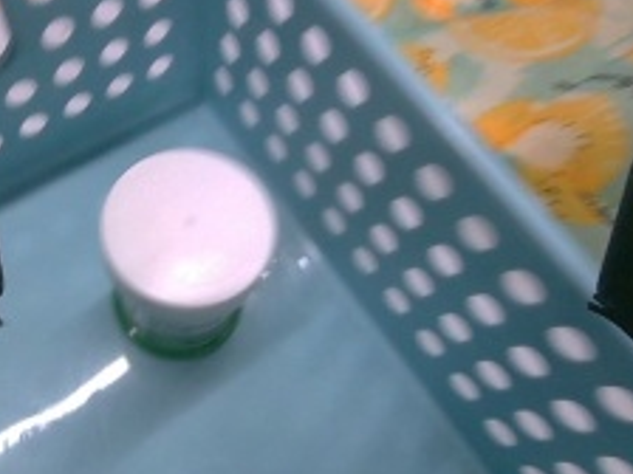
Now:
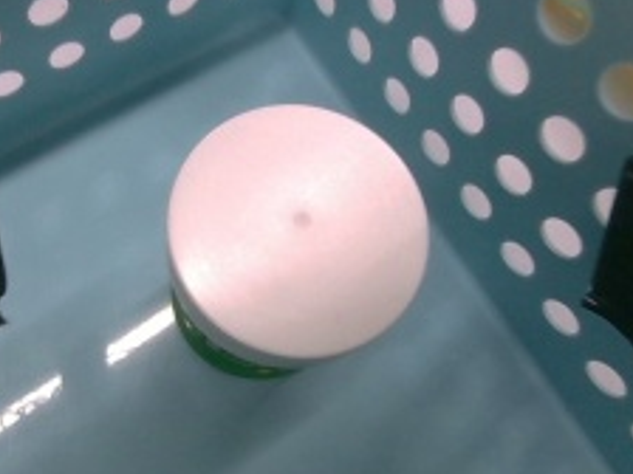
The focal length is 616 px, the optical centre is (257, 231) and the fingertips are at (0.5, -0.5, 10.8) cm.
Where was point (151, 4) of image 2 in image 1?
[95, 88]
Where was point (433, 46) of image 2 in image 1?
[292, 112]
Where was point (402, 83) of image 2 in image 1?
[278, 139]
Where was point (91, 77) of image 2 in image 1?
[54, 140]
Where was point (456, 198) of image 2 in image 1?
[322, 221]
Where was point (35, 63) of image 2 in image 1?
[12, 129]
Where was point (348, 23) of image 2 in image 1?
[240, 99]
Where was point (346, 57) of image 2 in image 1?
[241, 123]
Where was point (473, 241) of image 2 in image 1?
[337, 251]
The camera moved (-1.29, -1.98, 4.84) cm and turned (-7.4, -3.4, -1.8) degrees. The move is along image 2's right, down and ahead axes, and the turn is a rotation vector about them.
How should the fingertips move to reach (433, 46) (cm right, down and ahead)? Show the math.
In image 1: (292, 112)
Lens distortion: small
Corrected for the turn = (292, 112) rotated by (7.4, 3.4, 1.8) degrees = (336, 28)
Shift in x = 336 − 433 = -97 px
Pixels from centre = 336 − 257 = 79 px
Depth = (focal length × move right − pixels from centre × move ahead) ÷ shift = (616 × (-1.29) − 79 × 4.84) ÷ (-97) = (-794.64 − 382.36) ÷ (-97) = -1177 ÷ (-97) = 12.1 cm
Right of the camera = (x − centre x) × depth ÷ focal length = (433 − 257) × 12.1 ÷ 616 = 3.5 cm
Down from the camera = (y − centre y) × depth ÷ focal length = (46 − 231) × 12.1 ÷ 616 = -3.6 cm
Offset = (right, down, depth) − fingertips = (3.5, -3.6, 12.1) − (0.5, -0.5, 10.8) = (3.0, -3.1, 1.3) cm
Is that point where the fingertips would close? no
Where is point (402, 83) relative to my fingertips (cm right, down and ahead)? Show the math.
In image 1: (278, 139)
Lens distortion: small
Corrected for the turn = (278, 139) rotated by (7.4, 3.4, 1.8) degrees = (320, 56)
Shift in x = 320 − 402 = -82 px
Pixels from centre = 320 − 257 = 63 px
Depth = (focal length × move right − pixels from centre × move ahead) ÷ shift = (616 × (-1.29) − 63 × 4.84) ÷ (-82) = (-794.64 − 304.92) ÷ (-82) = -1099.56 ÷ (-82) = 13.4 cm
Right of the camera = (x − centre x) × depth ÷ focal length = (402 − 257) × 13.4 ÷ 616 = 3.2 cm
Down from the camera = (y − centre y) × depth ÷ focal length = (83 − 231) × 13.4 ÷ 616 = -3.2 cm
Offset = (right, down, depth) − fingertips = (3.2, -3.2, 13.4) − (0.5, -0.5, 10.8) = (2.7, -2.7, 2.6) cm
Is that point where the fingertips would close? no
